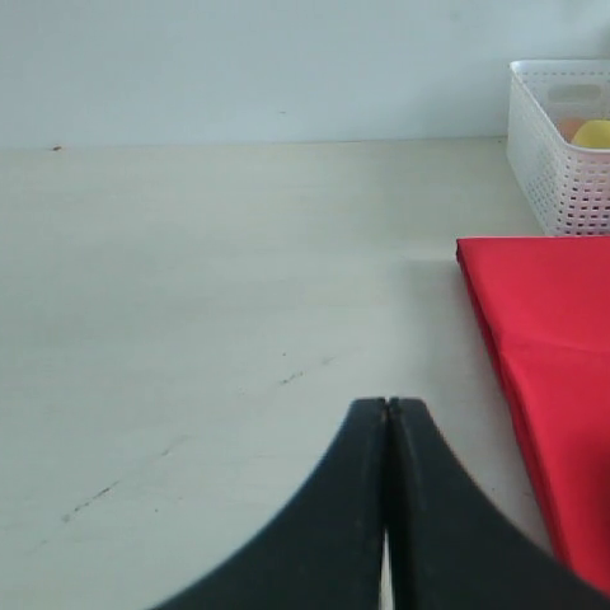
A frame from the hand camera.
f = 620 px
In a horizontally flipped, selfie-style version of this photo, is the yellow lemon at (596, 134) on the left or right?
left
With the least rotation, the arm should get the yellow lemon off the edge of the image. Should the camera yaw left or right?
left
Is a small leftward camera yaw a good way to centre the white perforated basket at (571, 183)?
no
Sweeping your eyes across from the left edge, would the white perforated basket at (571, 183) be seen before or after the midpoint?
after
